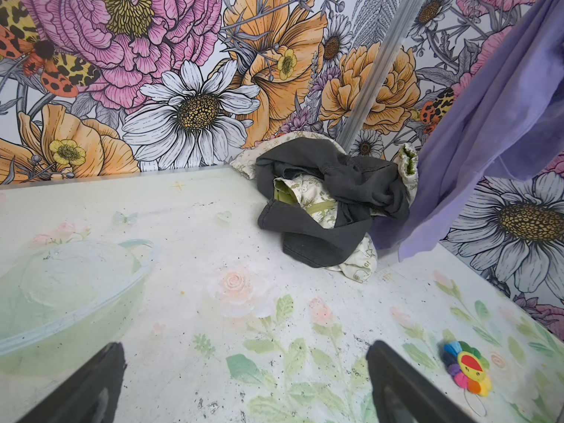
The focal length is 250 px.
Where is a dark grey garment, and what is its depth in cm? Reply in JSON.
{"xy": [361, 180], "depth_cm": 53.6}
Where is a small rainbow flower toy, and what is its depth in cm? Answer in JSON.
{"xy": [467, 366], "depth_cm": 39.1}
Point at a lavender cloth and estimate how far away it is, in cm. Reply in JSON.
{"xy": [529, 101], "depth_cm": 30.2}
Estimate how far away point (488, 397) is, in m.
0.381
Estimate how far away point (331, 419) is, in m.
0.314
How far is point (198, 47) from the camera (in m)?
0.516
